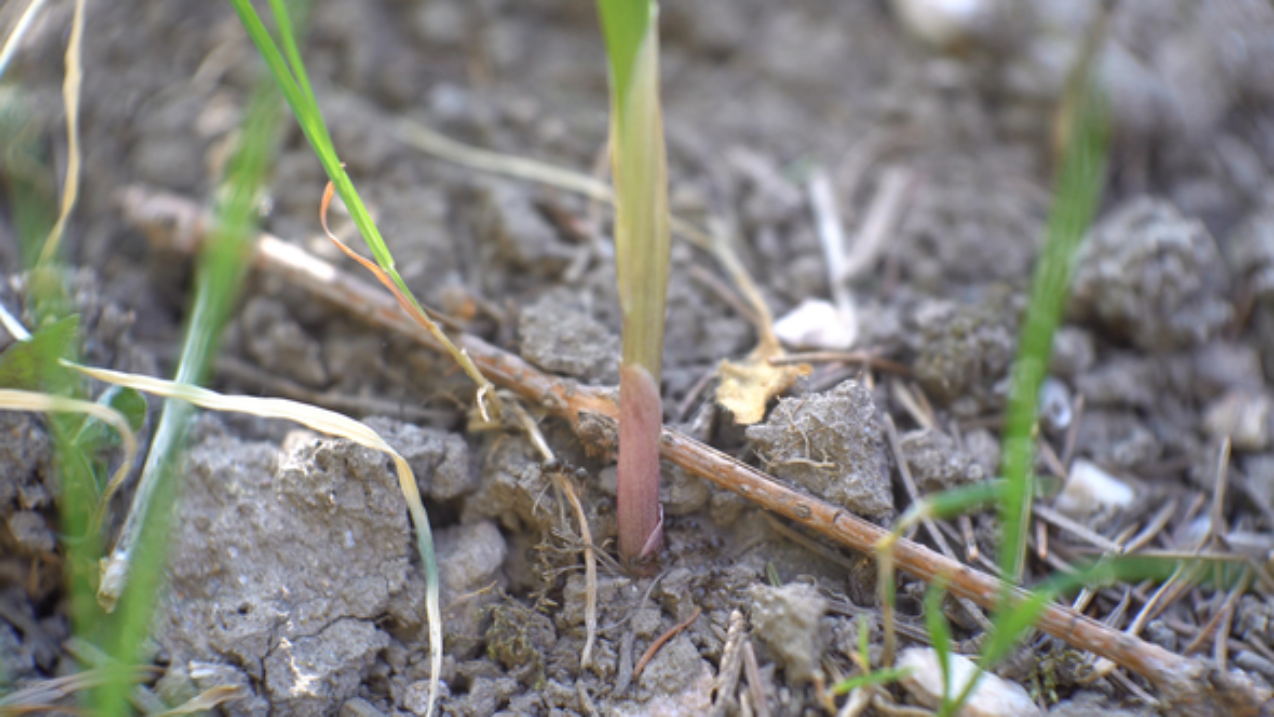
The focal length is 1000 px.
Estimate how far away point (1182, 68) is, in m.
0.162
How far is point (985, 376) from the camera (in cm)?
13.0
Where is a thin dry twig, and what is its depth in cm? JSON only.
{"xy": [581, 534], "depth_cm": 11.2}
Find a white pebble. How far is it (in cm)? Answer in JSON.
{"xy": [817, 327], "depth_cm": 13.1}
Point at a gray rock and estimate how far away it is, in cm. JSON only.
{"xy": [1151, 277], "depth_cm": 13.6}
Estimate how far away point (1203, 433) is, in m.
0.136
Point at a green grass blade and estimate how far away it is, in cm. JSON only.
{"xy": [1048, 303], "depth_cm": 9.9}
